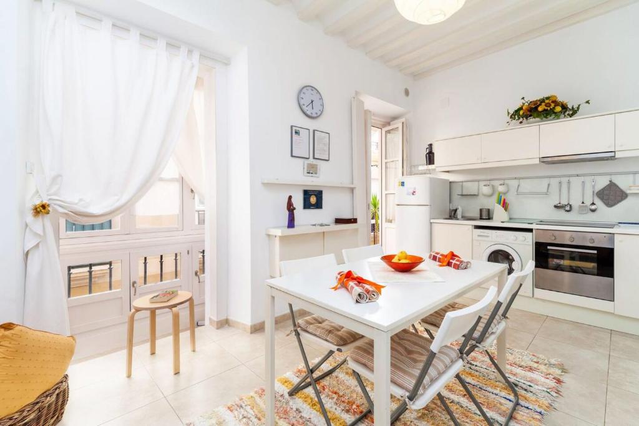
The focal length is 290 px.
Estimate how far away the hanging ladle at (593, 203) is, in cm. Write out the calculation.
Edges: (593, 177), (592, 212)
True span ≈ 38.2 cm
Span in pixels = √((593 − 592)² + (212 − 177)²) = 35 px
Distance = focal length × true span / span in pixels = 290 × 38.2 / 35 = 316.5 cm
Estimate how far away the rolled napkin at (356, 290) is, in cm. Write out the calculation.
Edges: (347, 279), (365, 303)
True span ≈ 12.7 cm
Span in pixels = √((365 − 347)² + (303 − 279)²) = 30 px
Distance = focal length × true span / span in pixels = 290 × 12.7 / 30 = 122.8 cm
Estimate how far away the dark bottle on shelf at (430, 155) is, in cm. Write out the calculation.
Edges: (429, 143), (430, 165)
True span ≈ 32.2 cm
Span in pixels = √((430 − 429)² + (165 − 143)²) = 22 px
Distance = focal length × true span / span in pixels = 290 × 32.2 / 22 = 424.5 cm
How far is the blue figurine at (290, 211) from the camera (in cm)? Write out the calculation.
Edges: (291, 195), (291, 228)
True span ≈ 33.8 cm
Span in pixels = 228 − 195 = 33 px
Distance = focal length × true span / span in pixels = 290 × 33.8 / 33 = 297.0 cm
